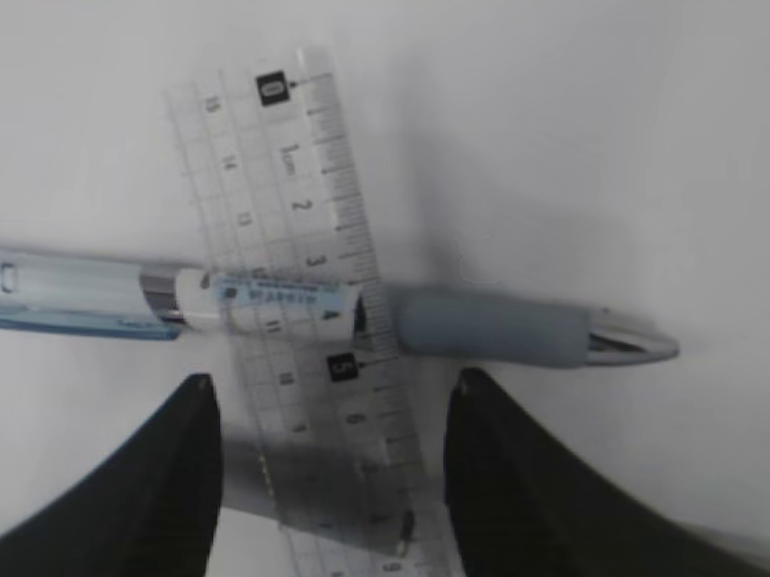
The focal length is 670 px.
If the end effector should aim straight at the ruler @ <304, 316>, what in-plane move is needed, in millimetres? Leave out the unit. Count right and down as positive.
[-4, -13]
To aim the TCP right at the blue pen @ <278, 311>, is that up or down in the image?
up
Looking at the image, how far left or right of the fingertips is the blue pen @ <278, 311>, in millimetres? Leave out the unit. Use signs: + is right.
-9
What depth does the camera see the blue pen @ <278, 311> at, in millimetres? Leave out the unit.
120
